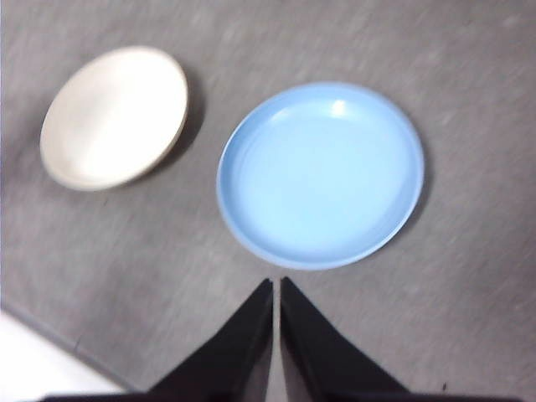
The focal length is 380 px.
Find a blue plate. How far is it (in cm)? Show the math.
Location: (321, 171)
Edges: (217, 176), (423, 176)
Size in the image = 423 - 217 = 206 px
True size ≈ 20.1 cm
Depth = focal length × true size / size in the image = 380 × 20.1 / 206 = 37.1 cm
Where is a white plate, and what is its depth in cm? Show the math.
Location: (115, 117)
Edges: (55, 179), (173, 60)
Size in the image = √((173 - 55)² + (179 - 60)²) = 168 px
True size ≈ 20.1 cm
Depth = focal length × true size / size in the image = 380 × 20.1 / 168 = 45.5 cm
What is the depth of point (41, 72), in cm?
56.4
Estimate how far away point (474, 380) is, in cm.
29.5
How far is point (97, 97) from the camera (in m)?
0.503
